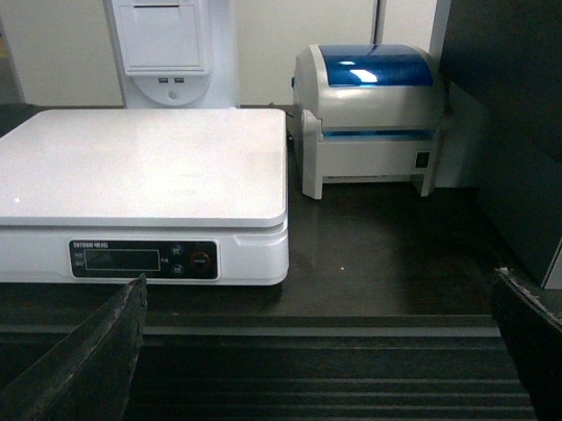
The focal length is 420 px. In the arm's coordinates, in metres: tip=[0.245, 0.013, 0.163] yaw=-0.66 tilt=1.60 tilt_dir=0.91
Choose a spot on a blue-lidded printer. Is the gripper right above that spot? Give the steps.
Blue-lidded printer: at (369, 102)
Spot straight below the gripper: below the image
Offset right in the image ≈ 0.096 m
Offset up in the image ≈ 0.402 m
Image right, in the arm's axes = (cos(yaw), sin(yaw)) = (cos(-0.66), sin(-0.66)) = (0.790, -0.613)
Image up, in the arm's axes = (-sin(yaw), cos(yaw)) = (0.613, 0.790)
Move = offset right · image right + offset up · image up = 0.096 · (0.790, -0.613) + 0.402 · (0.613, 0.790) = (0.322, 0.259) m
New position = tip + move = (0.245, 0.013) + (0.322, 0.259) = (0.567, 0.272) m
Length of the move = √(0.322² + 0.259²) = 0.413 m
Lined up (within 0.02 m)? 0.413 ≥ 0.02, so no
